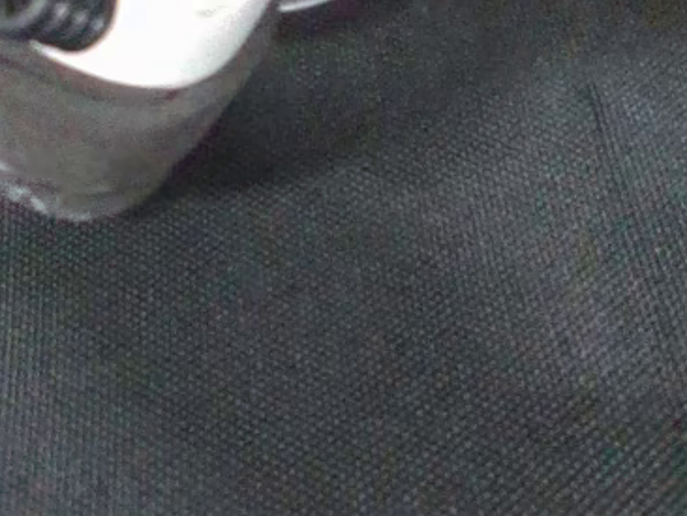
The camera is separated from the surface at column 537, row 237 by 5 in.
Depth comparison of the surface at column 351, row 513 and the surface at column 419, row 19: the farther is the surface at column 419, row 19.
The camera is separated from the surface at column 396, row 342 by 4 in.
